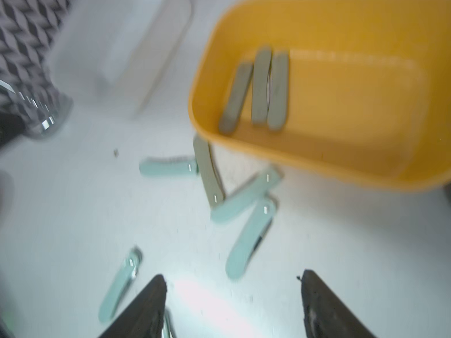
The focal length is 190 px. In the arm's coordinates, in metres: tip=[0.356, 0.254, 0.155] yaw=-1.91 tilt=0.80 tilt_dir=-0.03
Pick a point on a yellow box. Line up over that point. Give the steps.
Yellow box: at (386, 100)
Spot straight below the gripper: (253, 255)
Error right in the picture ≈ 0.149 m
Error up in the picture ≈ 0.150 m
Picture right, in the arm's axes = (cos(yaw), sin(yaw)) = (cos(-1.91), sin(-1.91)) = (-0.333, -0.943)
Picture up, in the arm's axes = (-sin(yaw), cos(yaw)) = (0.943, -0.333)
Move = error right · picture right + error up · picture up = 0.149 · (-0.333, -0.943) + 0.150 · (0.943, -0.333) = (0.092, -0.190) m
New position = tip + move = (0.356, 0.254) + (0.092, -0.190) = (0.448, 0.064) m
Length of the move = √(0.092² + (-0.190)²) = 0.211 m
Lined up already (within 0.02 m)? 0.211 ≥ 0.02, so no
